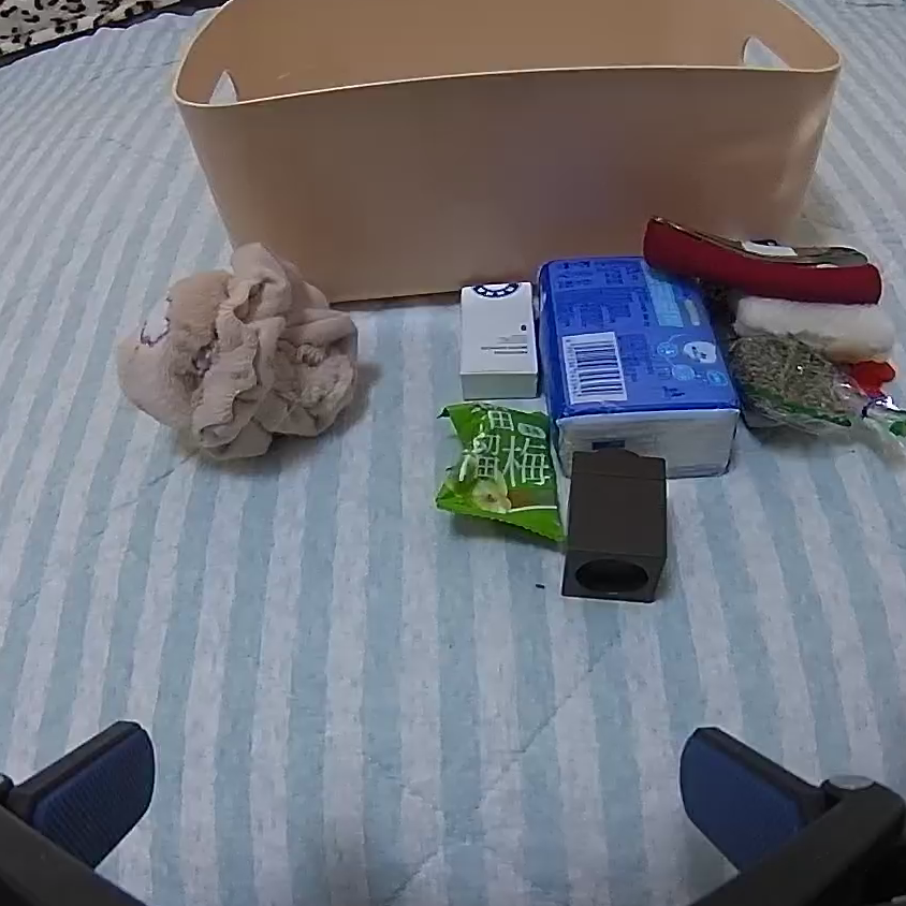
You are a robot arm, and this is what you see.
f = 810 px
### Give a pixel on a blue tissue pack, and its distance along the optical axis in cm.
(639, 366), 28 centimeters

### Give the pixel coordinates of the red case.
(761, 264)

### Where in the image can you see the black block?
(618, 526)

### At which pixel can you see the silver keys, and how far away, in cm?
The camera can't see the silver keys from here.

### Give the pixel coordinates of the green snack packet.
(499, 473)

